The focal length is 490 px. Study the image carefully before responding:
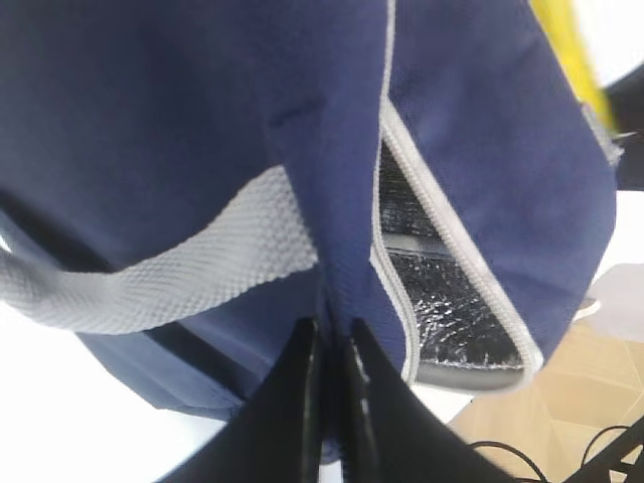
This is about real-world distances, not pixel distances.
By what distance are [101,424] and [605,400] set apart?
172.3cm

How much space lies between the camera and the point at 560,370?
1.53 m

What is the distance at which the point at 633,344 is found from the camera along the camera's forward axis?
1644 millimetres

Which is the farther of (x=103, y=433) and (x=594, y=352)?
(x=594, y=352)

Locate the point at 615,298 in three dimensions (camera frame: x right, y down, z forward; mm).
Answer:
(790, 198, 1347)

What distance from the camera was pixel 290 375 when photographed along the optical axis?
0.292ft

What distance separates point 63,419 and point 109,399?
2.3 cm

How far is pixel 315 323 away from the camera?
0.11 metres

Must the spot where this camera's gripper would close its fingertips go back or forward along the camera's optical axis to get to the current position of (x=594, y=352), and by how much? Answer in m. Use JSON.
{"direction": "forward", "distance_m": 1.461}

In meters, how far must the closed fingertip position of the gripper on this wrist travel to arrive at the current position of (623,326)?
1.58

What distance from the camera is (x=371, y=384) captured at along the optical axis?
0.282ft

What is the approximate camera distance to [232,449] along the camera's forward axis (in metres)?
0.07

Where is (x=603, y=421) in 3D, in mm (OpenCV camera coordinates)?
(890, 621, 1580)

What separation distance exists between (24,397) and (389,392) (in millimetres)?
247

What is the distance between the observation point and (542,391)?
4.904 feet

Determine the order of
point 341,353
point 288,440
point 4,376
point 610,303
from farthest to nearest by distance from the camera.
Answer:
point 610,303
point 4,376
point 341,353
point 288,440

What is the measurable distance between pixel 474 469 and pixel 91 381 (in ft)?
0.85

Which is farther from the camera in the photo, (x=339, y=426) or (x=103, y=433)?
(x=103, y=433)

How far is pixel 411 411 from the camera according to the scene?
0.08 m

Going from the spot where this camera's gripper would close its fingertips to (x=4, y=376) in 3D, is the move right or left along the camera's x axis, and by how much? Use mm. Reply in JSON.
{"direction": "left", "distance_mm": 164}

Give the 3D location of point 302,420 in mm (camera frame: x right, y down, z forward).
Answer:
(-3, 30, 77)

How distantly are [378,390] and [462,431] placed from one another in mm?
1432

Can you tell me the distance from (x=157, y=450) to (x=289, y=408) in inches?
9.55

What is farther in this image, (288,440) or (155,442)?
(155,442)

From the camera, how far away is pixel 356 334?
4.15 inches

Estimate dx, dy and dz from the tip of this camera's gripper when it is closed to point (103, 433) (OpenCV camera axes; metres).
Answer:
(-0.122, 0.078, 0.152)

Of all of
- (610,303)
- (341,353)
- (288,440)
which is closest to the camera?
(288,440)
